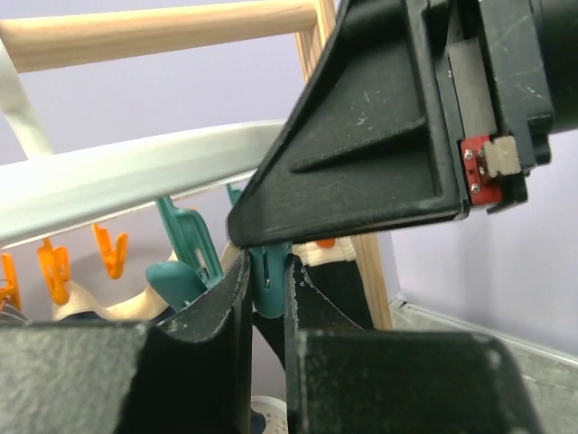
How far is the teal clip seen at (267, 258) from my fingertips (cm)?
1.6
